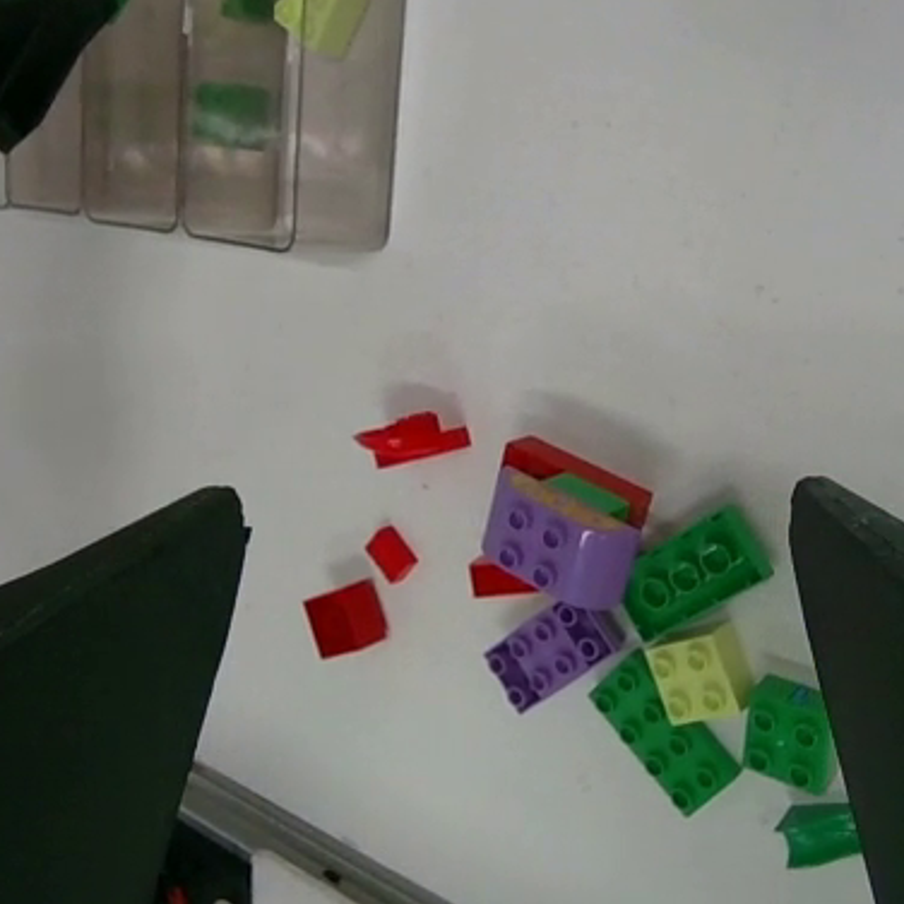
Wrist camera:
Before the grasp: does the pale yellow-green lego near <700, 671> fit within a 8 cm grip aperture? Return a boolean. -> true
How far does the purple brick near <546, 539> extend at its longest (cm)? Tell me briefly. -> In real life, the purple brick near <546, 539> is about 5.8 cm long.
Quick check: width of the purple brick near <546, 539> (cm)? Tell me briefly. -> Edge to edge, the purple brick near <546, 539> spans 3.5 cm.
